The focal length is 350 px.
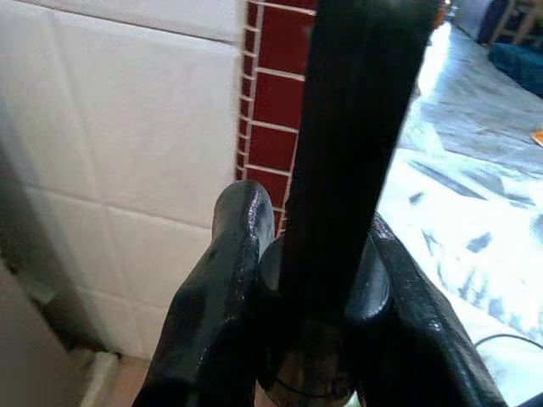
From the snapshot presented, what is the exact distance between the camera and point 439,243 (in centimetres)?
115.8

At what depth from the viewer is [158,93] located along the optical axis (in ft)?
1.110

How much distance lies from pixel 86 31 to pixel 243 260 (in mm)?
340

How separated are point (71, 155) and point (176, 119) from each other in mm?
161

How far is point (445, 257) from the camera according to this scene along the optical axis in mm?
1116

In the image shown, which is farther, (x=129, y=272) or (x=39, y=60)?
(x=129, y=272)

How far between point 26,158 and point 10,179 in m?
0.062

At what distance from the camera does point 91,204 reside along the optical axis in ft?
1.543

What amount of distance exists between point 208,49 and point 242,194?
0.251m

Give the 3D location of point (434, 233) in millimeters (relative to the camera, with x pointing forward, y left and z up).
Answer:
(1194, -556, -105)

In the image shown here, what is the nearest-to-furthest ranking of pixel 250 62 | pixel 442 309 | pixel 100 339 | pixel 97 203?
pixel 442 309
pixel 250 62
pixel 97 203
pixel 100 339

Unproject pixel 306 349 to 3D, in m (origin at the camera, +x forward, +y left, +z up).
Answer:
(0.061, -0.006, -0.026)

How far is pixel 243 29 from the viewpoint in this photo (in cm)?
28.1

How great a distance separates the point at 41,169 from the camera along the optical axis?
443 mm

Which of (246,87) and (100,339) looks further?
(100,339)

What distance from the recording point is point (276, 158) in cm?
34.4

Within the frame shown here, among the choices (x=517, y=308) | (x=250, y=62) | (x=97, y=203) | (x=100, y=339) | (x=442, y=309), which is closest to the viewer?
(x=442, y=309)

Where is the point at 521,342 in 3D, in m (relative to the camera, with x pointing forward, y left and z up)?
(0.927, -0.667, -0.378)

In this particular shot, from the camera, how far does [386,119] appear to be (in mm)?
55

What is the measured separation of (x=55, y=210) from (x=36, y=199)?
28 mm

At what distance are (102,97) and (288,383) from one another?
1.211 ft

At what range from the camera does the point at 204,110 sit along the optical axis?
1.115 feet

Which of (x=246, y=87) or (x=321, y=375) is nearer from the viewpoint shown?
(x=321, y=375)
